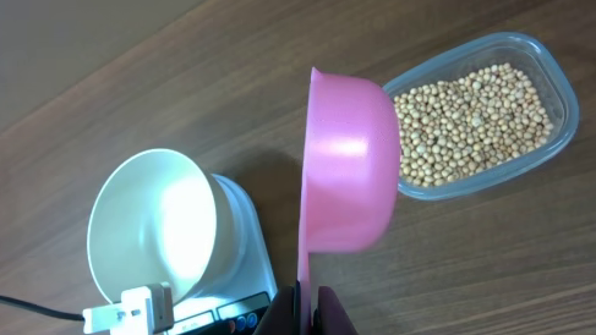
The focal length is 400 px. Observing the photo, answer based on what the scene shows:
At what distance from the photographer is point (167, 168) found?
0.44 m

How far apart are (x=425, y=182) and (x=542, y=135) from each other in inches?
4.28

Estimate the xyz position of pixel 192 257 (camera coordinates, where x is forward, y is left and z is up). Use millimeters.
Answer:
(453, 118, -102)

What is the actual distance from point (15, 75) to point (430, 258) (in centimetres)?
65.4

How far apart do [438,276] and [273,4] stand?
39.7cm

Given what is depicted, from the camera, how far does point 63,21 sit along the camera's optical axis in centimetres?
55.1

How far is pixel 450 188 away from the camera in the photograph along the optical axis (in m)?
0.32

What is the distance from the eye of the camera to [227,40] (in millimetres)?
551

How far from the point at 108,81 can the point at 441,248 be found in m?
0.55

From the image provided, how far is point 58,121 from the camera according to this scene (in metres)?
0.67

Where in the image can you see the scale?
(251, 252)

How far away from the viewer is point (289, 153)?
0.47 meters

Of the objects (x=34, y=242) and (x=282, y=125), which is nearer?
(x=282, y=125)

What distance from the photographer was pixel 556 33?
0.38 metres

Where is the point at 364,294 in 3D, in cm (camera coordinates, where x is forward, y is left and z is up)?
(40.4, -6.8, -12.9)

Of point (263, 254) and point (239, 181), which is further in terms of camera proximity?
point (239, 181)

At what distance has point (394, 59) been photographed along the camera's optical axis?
1.452ft

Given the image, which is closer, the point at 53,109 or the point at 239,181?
the point at 239,181

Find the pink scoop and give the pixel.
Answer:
(348, 161)
